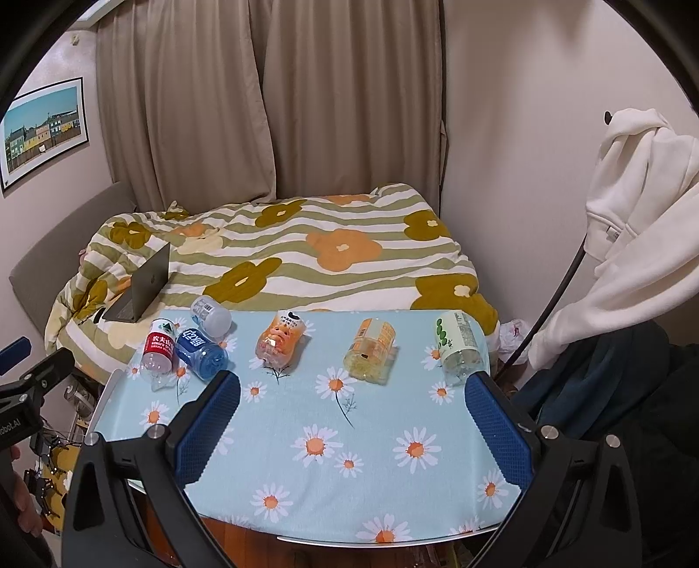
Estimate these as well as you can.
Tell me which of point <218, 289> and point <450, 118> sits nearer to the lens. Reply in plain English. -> Point <218, 289> is nearer.
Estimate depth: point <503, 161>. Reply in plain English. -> It's 79.0 centimeters away.
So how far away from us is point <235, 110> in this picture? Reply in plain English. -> Depth: 111.9 centimeters.
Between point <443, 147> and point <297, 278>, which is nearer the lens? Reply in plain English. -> Point <297, 278> is the nearer one.
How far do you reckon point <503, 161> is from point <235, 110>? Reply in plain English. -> roughly 136.0 centimeters
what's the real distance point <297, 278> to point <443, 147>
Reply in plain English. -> 111.3 centimeters or so.
